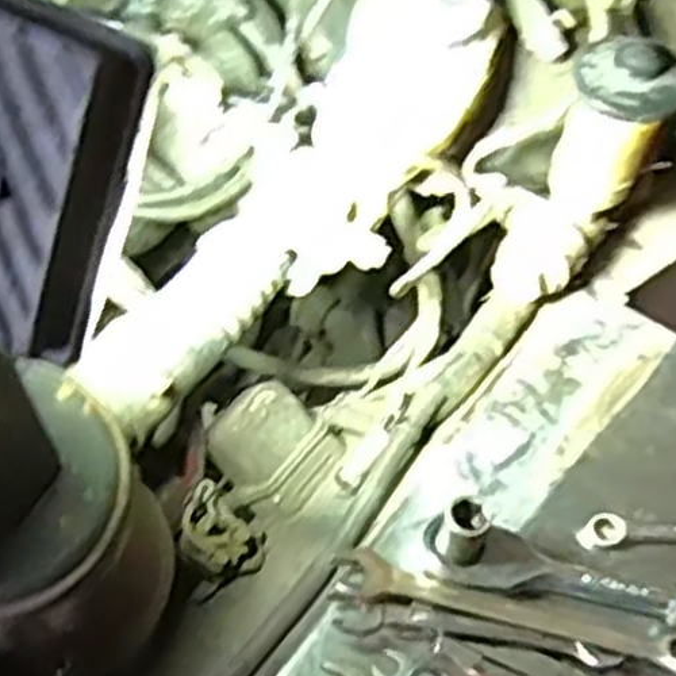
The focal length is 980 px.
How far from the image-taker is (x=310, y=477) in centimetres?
69.2

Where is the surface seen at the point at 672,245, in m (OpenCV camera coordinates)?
(0.216, -0.057, 0.693)

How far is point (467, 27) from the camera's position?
0.594 metres

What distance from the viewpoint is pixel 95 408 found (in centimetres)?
53.5

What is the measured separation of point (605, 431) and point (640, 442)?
0.070 feet

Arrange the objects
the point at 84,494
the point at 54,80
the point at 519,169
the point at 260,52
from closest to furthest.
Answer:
1. the point at 54,80
2. the point at 84,494
3. the point at 519,169
4. the point at 260,52

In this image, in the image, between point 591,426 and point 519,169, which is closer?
point 591,426

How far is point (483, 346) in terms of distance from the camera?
2.129 feet

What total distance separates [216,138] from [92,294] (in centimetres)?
46.7

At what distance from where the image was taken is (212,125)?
762mm

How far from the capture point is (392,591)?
538 mm

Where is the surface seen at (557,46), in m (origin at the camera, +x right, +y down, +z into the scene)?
(0.126, -0.167, 0.631)

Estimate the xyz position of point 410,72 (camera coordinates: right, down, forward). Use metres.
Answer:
(0.039, -0.151, 0.612)

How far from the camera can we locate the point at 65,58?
0.276 m

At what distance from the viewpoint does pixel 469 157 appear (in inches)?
25.70

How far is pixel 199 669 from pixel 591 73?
413 mm

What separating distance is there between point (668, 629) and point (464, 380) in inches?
7.51

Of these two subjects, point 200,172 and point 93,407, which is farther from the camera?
point 200,172

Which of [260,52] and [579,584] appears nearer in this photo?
[579,584]

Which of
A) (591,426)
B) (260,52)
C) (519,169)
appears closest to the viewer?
(591,426)

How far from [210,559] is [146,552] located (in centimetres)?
4.6

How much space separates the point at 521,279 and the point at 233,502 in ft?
0.816

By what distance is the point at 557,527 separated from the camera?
591 millimetres
